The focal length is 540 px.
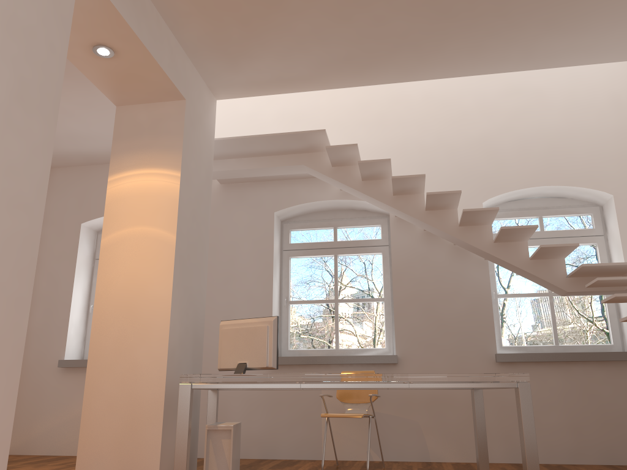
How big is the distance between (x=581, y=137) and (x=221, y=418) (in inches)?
191

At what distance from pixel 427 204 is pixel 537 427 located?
2.36 metres

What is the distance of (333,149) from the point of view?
16.7 ft

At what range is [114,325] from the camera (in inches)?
161

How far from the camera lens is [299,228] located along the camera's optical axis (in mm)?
6446

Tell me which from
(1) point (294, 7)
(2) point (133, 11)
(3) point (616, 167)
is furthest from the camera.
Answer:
(3) point (616, 167)

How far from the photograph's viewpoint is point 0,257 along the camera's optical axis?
2362 mm

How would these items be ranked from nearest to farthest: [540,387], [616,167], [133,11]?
[133,11] → [540,387] → [616,167]

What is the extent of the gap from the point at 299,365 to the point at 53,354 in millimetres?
2853

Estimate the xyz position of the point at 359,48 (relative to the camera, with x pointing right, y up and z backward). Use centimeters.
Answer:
(39, 156, -453)

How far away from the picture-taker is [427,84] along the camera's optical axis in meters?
6.33

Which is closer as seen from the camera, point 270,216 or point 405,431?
point 405,431

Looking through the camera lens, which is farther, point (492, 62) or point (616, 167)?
point (616, 167)

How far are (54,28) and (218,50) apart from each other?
6.14 feet

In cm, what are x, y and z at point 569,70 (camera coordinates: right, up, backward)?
(286, 184, -607)

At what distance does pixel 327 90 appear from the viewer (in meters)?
6.53

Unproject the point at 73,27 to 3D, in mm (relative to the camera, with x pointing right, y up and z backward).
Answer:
(-1608, 1395, -3643)

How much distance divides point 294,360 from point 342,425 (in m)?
0.80

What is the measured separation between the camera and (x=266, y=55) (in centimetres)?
462

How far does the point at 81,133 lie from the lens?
5.99m

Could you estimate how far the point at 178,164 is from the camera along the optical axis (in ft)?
14.4

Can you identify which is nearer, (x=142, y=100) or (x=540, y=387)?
(x=142, y=100)

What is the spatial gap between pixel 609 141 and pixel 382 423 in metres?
3.79
